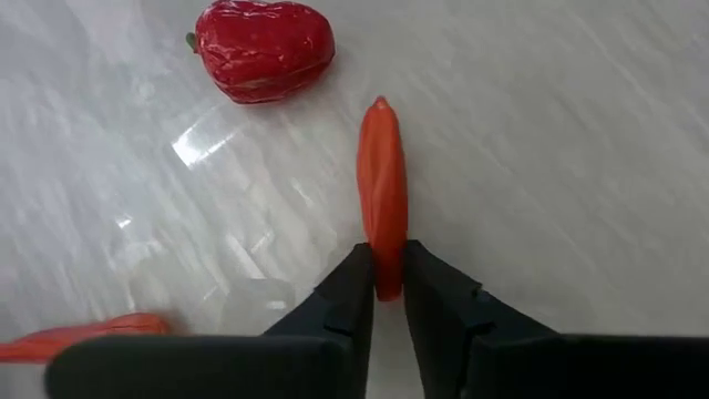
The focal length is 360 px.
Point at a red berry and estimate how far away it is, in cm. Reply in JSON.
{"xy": [264, 50], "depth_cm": 9.7}
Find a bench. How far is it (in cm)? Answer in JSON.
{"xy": [576, 132], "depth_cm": 10.6}
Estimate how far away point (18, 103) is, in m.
0.121
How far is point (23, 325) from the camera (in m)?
0.110
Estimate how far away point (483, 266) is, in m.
0.103
